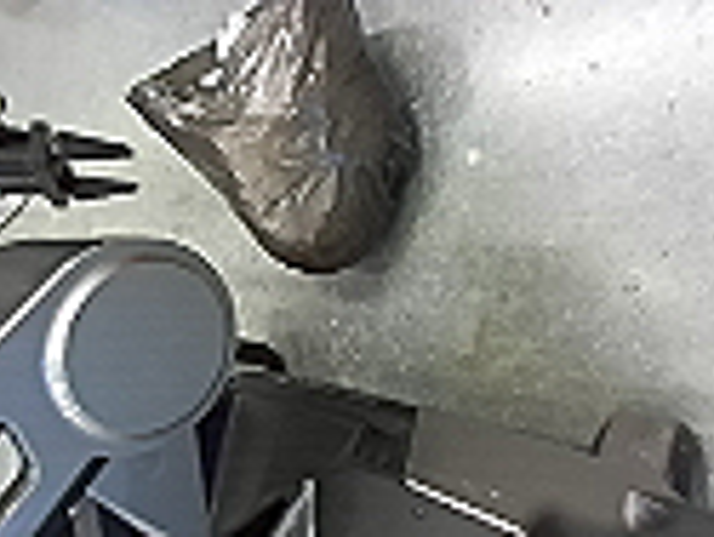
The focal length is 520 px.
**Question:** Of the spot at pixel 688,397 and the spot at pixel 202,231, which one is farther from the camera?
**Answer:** Farther: the spot at pixel 202,231

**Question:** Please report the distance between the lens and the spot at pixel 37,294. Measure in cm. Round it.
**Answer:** It's roughly 30 cm from the lens.

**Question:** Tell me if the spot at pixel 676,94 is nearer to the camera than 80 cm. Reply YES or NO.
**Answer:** YES

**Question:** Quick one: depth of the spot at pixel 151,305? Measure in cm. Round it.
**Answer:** It's 32 cm away.

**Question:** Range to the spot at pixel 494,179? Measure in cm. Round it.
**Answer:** It's roughly 59 cm from the lens.

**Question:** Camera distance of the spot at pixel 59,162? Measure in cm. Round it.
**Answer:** It's 61 cm away.

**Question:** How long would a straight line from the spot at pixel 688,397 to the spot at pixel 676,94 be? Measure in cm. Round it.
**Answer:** Roughly 29 cm.

